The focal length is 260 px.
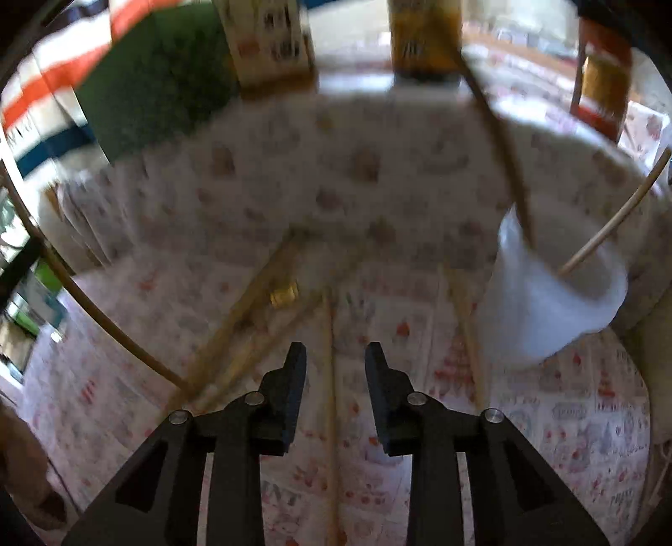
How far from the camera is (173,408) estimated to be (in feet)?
0.55

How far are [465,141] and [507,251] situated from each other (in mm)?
88

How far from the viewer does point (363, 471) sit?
13.4 cm

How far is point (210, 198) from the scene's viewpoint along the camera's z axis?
0.809ft

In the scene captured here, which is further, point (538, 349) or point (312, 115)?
point (312, 115)

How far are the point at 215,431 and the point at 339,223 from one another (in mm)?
212

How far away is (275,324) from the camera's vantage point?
0.691 ft

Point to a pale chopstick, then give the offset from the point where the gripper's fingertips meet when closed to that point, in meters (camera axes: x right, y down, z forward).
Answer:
(330, 378), offset (-0.005, 0.032, 0.049)

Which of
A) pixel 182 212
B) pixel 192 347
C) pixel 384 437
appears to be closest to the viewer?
pixel 384 437

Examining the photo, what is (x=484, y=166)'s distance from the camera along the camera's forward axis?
156mm

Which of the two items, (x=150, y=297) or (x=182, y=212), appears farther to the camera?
(x=182, y=212)

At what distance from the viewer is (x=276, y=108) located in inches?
6.42

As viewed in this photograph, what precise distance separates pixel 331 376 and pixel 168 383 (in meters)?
0.15

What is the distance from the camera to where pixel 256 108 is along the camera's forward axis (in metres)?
0.17

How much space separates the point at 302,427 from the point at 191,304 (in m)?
0.17

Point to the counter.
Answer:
(567,420)

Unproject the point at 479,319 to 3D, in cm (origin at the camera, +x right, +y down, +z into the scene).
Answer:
(11.5, 2.9, 18.2)

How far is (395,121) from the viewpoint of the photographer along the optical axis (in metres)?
0.15

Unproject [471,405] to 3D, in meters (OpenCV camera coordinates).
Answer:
(0.097, 0.086, 0.150)
